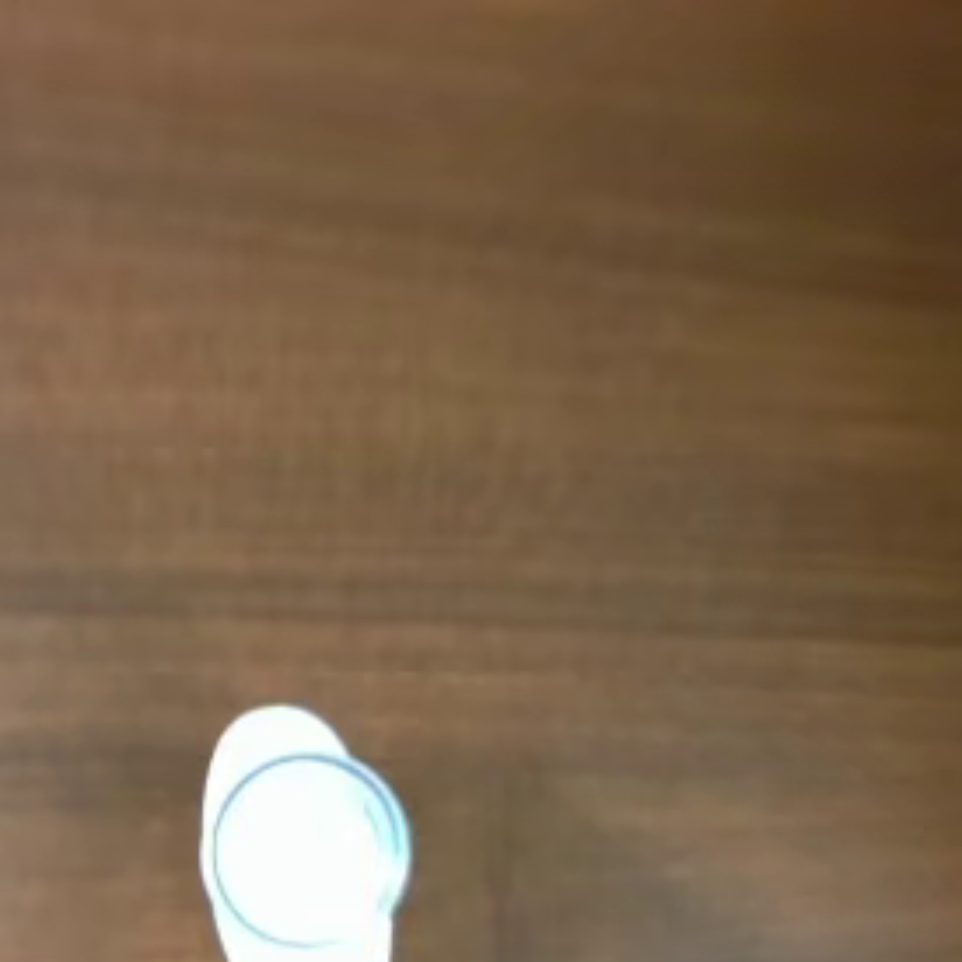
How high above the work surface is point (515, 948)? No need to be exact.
About 0 centimetres
